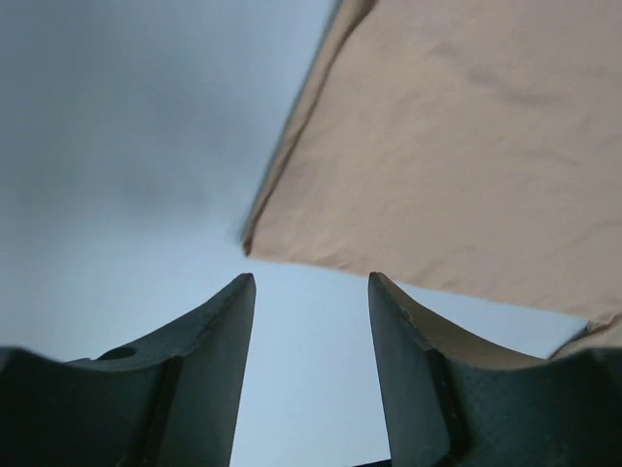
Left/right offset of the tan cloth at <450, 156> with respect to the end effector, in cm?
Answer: 7.5cm to the right
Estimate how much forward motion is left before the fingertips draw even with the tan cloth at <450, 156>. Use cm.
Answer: 8.1cm
